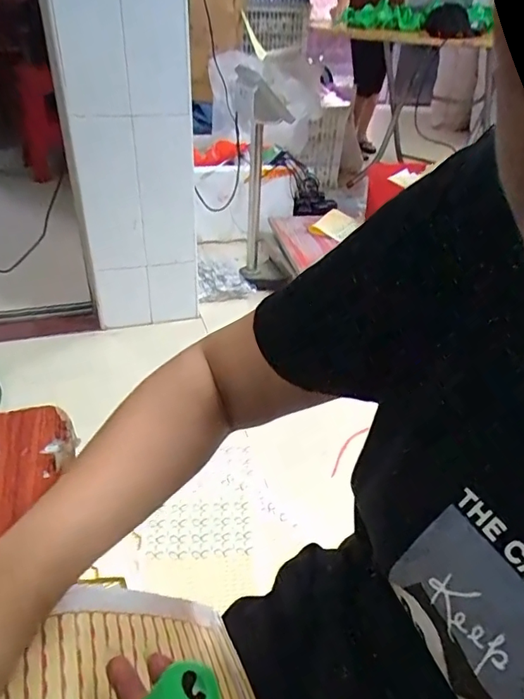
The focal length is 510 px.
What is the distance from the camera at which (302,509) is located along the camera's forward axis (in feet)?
3.363

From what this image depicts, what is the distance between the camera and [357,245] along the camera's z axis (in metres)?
0.314

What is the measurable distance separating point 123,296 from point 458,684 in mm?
1463

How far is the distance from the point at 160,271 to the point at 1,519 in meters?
1.302

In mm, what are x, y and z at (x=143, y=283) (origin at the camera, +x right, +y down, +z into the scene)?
(-366, -205, 1566)

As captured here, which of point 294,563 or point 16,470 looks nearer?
point 16,470

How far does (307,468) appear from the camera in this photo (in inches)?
42.14

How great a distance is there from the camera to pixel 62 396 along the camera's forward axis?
1.516 meters

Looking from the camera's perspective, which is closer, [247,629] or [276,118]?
[247,629]

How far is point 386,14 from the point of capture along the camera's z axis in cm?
234.8

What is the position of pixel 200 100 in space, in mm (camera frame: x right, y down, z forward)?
(-268, -1090, 2218)

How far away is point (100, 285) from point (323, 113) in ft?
5.640

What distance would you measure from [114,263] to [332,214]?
34.75 inches

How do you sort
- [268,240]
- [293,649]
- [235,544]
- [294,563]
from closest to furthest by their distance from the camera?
1. [293,649]
2. [294,563]
3. [235,544]
4. [268,240]

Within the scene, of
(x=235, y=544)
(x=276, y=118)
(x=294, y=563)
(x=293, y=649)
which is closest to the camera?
(x=293, y=649)

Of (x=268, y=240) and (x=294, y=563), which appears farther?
(x=268, y=240)

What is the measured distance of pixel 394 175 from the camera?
2.154m

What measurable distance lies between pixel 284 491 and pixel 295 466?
0.058m

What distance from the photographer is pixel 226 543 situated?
3.116ft

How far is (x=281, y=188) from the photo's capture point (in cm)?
210.5

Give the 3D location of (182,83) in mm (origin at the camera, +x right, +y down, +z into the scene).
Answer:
(-256, -856, 1631)

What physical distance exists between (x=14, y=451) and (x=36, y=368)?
3.805 ft

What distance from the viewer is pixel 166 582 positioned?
885 mm
